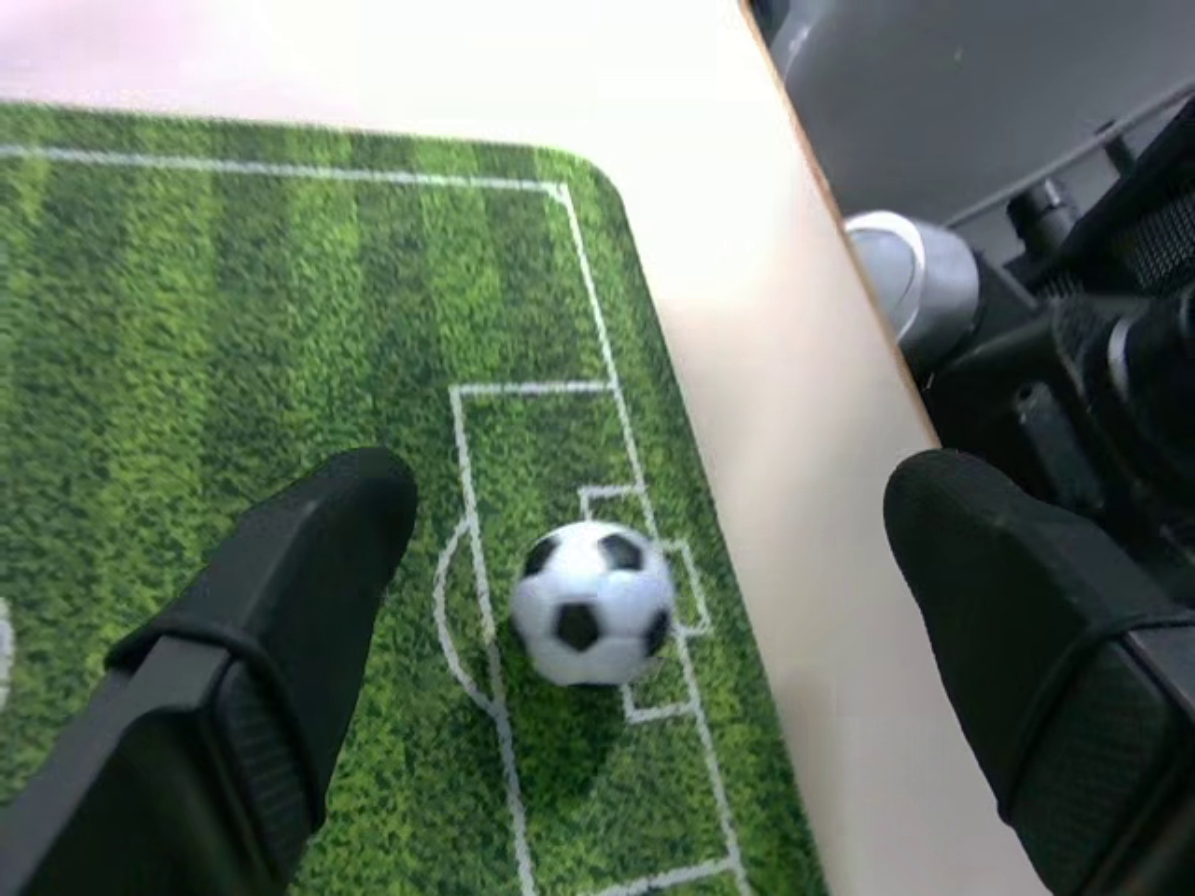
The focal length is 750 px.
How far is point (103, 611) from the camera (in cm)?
9.9
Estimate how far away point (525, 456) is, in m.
0.124
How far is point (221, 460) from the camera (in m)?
0.113
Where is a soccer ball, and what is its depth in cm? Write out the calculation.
Pixel: (594, 596)
Edge pixels: (593, 521), (593, 684)
Apparent span = 684 - 521 = 163 px
Real span ≈ 2.3 cm
Depth = focal length · real span / apparent span = 750 · 2.3 / 163 = 10.6 cm
